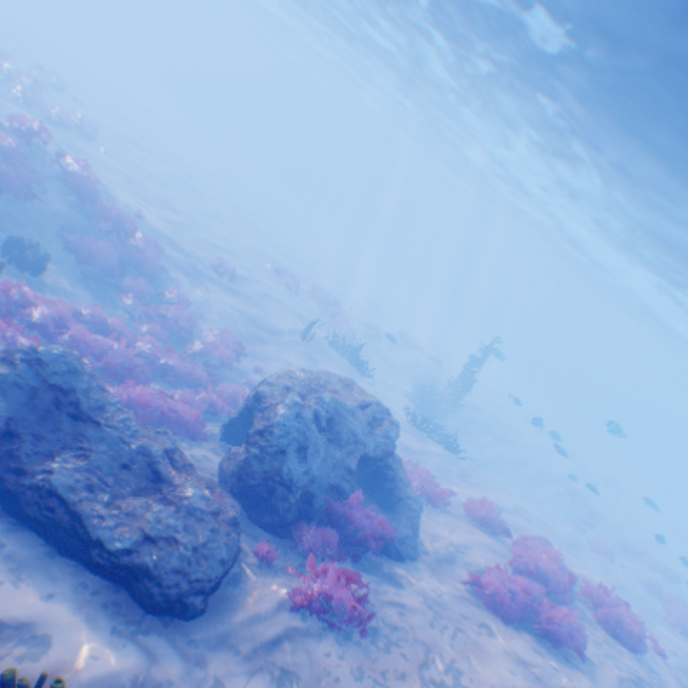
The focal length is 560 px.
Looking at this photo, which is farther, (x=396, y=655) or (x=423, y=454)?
(x=423, y=454)

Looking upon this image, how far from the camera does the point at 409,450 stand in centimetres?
2108

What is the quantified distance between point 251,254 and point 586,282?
1711 inches

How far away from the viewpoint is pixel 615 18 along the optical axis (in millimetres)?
15571

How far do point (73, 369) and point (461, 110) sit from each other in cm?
3222

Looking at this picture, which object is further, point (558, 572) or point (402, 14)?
point (402, 14)

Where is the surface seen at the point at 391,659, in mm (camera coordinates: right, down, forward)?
(708, 4669, 7655)

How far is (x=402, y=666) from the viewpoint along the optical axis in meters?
7.63

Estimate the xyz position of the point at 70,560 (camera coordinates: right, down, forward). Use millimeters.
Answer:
(-3618, 2853, 6800)

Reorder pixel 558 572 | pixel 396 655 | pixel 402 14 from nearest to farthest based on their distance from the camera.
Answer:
pixel 396 655
pixel 558 572
pixel 402 14

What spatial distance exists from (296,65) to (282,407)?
76.1 metres

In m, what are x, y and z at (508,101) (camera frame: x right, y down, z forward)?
(7.28, -10.61, 27.51)

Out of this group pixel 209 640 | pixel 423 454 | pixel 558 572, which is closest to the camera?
pixel 209 640

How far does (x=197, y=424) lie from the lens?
40.5 feet

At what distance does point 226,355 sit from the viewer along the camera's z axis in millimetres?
17829

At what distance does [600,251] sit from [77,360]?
4105 centimetres

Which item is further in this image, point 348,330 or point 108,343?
point 348,330

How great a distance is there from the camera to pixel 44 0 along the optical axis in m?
76.2

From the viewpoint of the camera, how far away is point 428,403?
32.8 m

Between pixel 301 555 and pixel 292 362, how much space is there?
44.5ft

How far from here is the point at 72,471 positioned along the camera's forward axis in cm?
705

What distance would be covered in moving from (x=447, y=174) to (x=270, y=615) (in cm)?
6313

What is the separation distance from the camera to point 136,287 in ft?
59.2
